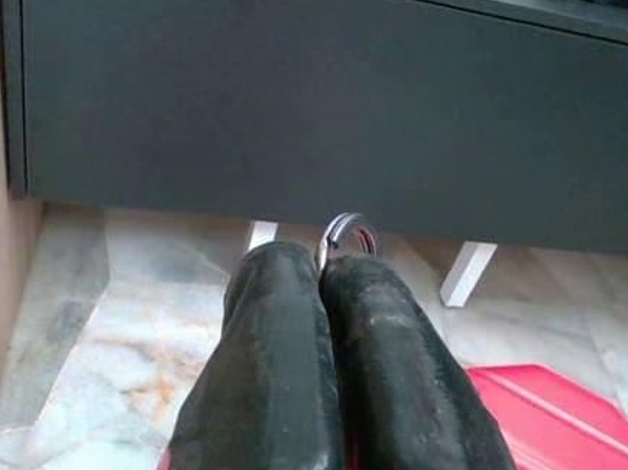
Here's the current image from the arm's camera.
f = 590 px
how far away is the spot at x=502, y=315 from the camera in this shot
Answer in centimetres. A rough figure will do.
112 centimetres
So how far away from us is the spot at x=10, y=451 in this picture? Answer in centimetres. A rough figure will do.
66 centimetres
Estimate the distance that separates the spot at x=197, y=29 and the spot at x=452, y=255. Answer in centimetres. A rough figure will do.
79 centimetres
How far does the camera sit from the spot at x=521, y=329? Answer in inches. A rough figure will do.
44 inches
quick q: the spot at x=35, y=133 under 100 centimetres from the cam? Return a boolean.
true
